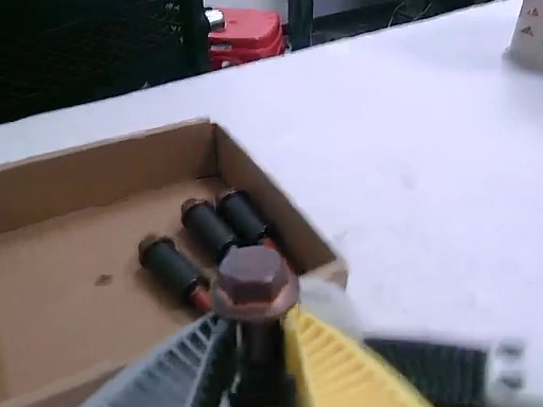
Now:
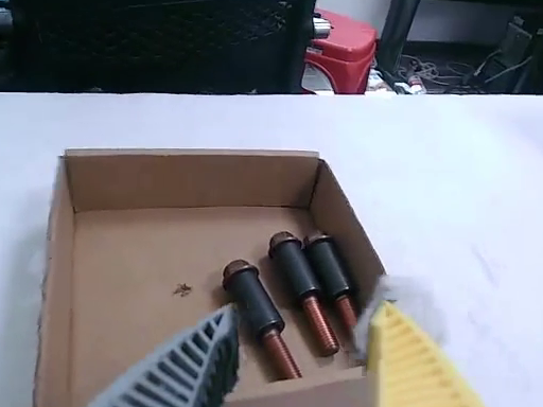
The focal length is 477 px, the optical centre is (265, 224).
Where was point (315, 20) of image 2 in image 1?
[207, 14]
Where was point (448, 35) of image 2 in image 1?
[350, 3]
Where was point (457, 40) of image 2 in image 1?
[360, 5]
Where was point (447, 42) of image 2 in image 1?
[350, 9]
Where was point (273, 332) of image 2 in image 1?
[198, 289]
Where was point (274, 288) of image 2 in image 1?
[197, 254]
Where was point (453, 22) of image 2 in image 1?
out of view
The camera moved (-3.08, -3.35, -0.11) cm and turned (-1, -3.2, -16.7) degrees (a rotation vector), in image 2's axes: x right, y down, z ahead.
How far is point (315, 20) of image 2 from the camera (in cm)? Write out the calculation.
In image 1: (207, 14)
Lens distortion: small
Corrected for the turn = (207, 14) rotated by (1, 3.2, 16.7) degrees = (297, 0)
Shift in y = 0 − 20 = -20 px
Pixels from centre = 0 − 224 = -224 px
Depth = (focal length × move down − pixels from centre × move ahead) / shift = (477 × (-3.35) − (-224) × (-0.11)) / (-20) = (-1597.95 − 24.64) / (-20) = -1622.59 / (-20) = 81.1 cm
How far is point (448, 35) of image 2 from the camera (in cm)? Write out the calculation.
In image 1: (350, 3)
Lens distortion: small
Corrected for the turn = (350, 3) rotated by (1, 3.2, 16.7) degrees = (441, 28)
Shift in x = 441 − 448 = -7 px, too small to triangulate
Estimated depth ≈ 204.2 cm
